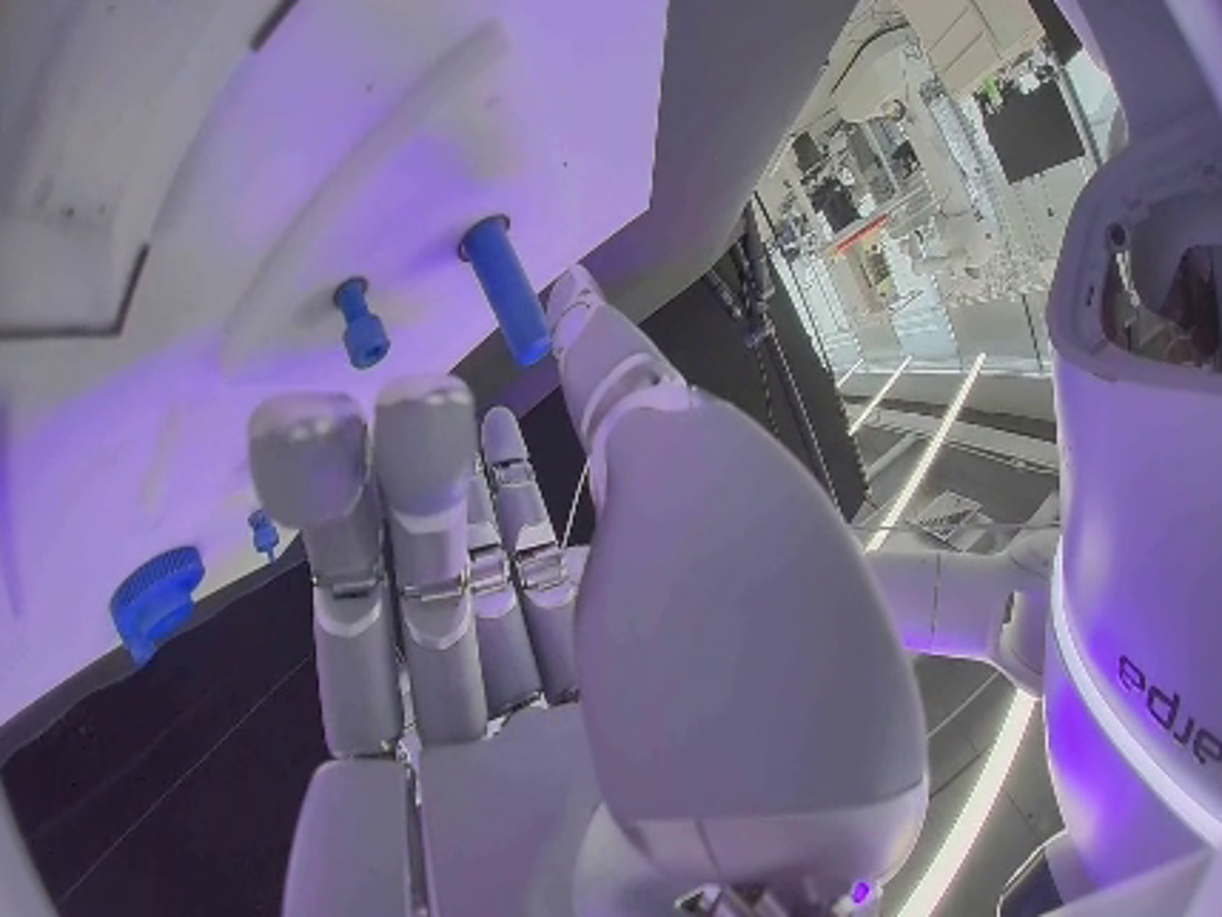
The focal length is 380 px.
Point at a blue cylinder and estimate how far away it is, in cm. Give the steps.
Position in the image: (522, 323)
Opposite edges: (479, 224), (532, 362)
Apparent size = sqrt((532 - 479)**2 + (362 - 224)**2) = 148 px
Physical size ~ 4.5 cm
Distance = focal length * physical size / apparent size = 380 * 4.5 / 148 = 11.6 cm
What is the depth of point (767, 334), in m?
0.639
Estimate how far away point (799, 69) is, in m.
0.155
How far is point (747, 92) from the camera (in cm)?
15.6
